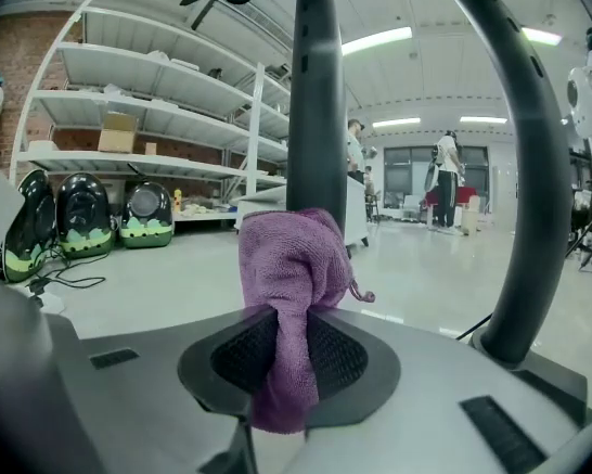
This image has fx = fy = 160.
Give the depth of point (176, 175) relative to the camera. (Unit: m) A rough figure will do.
1.48 m.

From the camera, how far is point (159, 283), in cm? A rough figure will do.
44 cm or so.

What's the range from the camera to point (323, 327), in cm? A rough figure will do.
I'd say 8 cm.

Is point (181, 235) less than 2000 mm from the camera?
yes

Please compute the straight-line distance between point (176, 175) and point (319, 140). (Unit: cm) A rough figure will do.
Estimated: 200 cm.

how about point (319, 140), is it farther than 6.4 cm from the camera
yes

